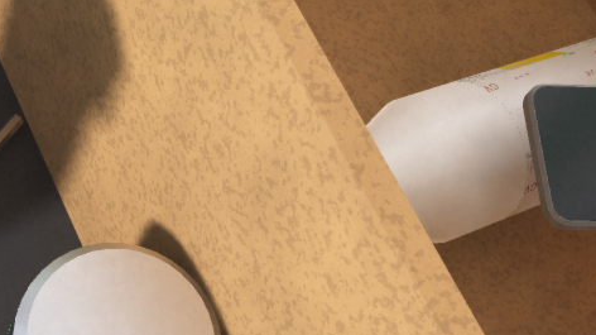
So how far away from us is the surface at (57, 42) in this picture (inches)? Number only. 16.3
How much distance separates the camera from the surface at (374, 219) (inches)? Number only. 10.2
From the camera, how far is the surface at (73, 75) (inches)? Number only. 16.0
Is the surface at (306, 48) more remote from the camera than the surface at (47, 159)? no
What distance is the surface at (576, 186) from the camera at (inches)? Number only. 17.3
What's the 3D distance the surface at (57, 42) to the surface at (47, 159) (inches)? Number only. 3.0
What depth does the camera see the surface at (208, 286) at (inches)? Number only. 13.9
